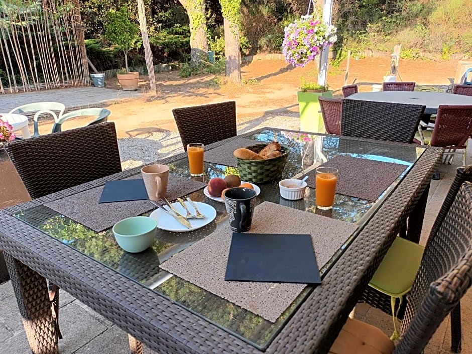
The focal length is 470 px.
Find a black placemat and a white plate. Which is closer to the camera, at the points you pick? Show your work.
Black placemat: at (360, 176), depth ≈ 183.4 cm
White plate: at (177, 225), depth ≈ 147.2 cm
Depths: 147.2 < 183.4
Closer: white plate
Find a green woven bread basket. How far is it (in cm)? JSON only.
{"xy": [262, 165], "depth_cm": 173.3}
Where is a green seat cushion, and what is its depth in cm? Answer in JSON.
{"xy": [398, 268], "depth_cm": 176.2}
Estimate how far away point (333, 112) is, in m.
3.561
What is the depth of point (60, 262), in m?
1.321
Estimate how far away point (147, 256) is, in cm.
133.1
